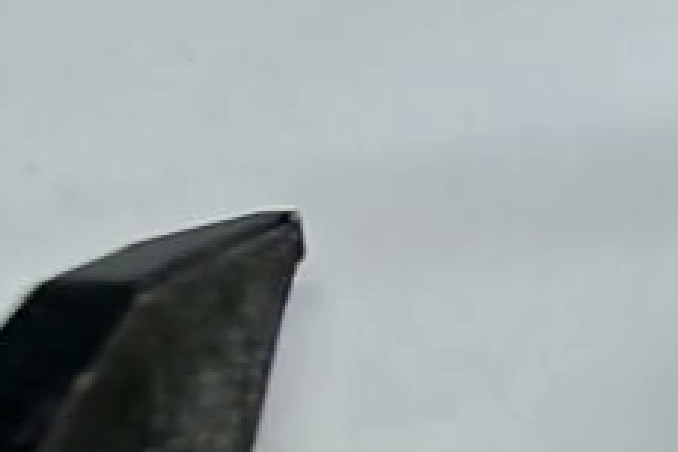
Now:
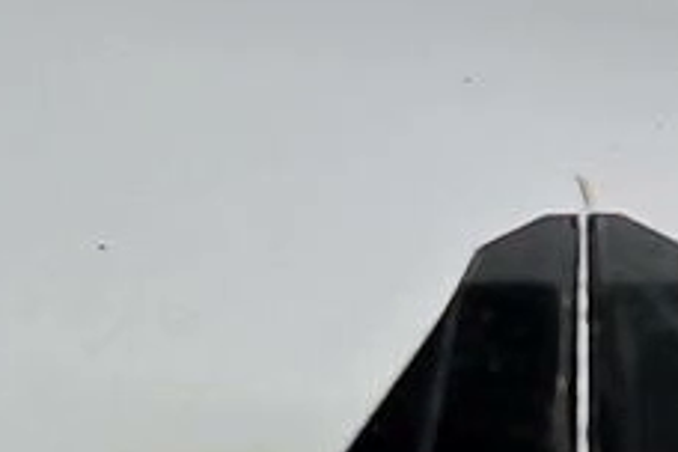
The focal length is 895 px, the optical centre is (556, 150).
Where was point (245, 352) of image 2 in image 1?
out of view
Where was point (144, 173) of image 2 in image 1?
out of view
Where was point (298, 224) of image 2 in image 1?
out of view
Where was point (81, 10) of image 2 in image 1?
out of view
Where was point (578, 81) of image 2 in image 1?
out of view
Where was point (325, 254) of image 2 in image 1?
out of view
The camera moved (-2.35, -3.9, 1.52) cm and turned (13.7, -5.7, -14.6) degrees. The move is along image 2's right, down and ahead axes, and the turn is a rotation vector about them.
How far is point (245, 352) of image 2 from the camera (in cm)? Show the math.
Same point in image 1: out of view, so can't triangulate
Depth ≈ 15.0 cm
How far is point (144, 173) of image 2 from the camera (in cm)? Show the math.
Same point in image 1: out of view, so can't triangulate
Depth ≈ 18.3 cm
